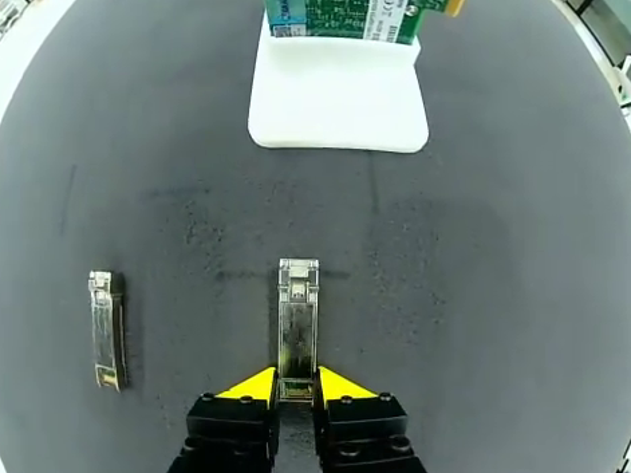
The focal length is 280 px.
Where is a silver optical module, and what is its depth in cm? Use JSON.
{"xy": [298, 312], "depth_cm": 10.6}
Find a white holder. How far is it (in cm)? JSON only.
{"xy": [339, 101], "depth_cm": 11.1}
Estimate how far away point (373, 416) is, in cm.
7.2
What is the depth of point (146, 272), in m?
0.112
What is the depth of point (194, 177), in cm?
11.5
